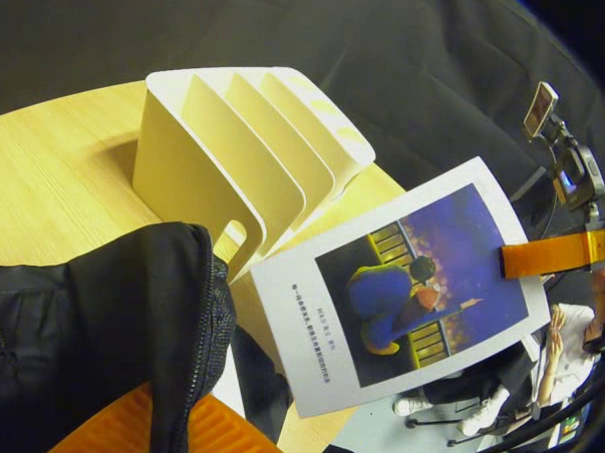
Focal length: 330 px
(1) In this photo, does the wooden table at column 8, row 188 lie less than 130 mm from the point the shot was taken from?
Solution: No
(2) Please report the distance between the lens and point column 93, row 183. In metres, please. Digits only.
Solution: 0.360
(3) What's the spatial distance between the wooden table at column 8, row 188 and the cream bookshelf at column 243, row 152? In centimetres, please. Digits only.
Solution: 31.3
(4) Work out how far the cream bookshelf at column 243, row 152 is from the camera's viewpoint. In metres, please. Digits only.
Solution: 0.365
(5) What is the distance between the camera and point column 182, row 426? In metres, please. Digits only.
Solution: 0.087
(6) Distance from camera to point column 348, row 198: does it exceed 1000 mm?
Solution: No
